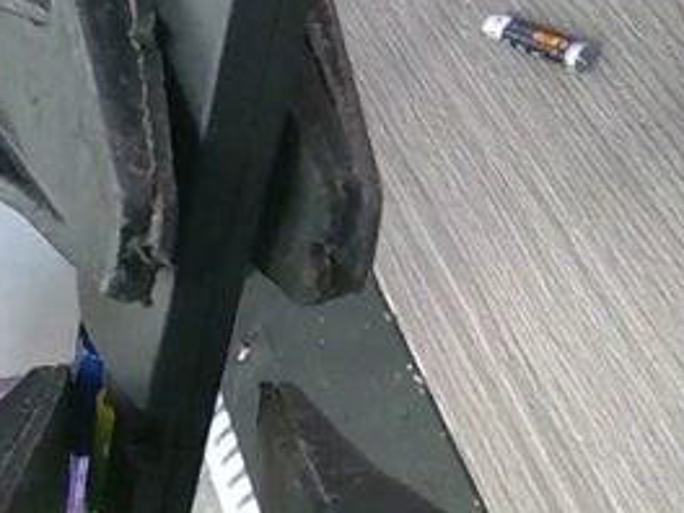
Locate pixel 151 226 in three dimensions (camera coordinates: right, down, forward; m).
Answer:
(-0.018, -0.003, 0.097)

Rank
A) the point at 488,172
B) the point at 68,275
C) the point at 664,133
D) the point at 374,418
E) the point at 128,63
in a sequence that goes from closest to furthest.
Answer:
the point at 128,63
the point at 664,133
the point at 488,172
the point at 374,418
the point at 68,275

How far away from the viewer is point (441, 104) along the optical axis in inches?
15.08

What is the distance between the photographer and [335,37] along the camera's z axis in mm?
113

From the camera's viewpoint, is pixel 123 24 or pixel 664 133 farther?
pixel 664 133

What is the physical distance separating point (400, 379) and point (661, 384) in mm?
101

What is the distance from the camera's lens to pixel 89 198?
103 millimetres

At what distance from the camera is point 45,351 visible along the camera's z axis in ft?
1.93

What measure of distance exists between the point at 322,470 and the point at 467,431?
264 mm

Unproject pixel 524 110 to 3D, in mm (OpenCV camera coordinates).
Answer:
(60, -49, 356)

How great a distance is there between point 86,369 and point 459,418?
0.24 metres

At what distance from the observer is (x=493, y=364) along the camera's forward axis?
1.161 feet

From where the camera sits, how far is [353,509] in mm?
92

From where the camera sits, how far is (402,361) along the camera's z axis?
38.2cm

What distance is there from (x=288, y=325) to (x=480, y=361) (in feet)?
0.32

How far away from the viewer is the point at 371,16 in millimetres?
416

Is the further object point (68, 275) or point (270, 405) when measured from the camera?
point (68, 275)

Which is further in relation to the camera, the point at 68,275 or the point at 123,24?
the point at 68,275

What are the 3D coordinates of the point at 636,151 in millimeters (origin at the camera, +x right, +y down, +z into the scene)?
(87, -32, 324)

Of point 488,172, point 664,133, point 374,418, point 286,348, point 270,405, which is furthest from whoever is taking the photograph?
point 286,348

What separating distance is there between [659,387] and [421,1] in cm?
17.2

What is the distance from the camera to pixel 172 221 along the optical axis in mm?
98
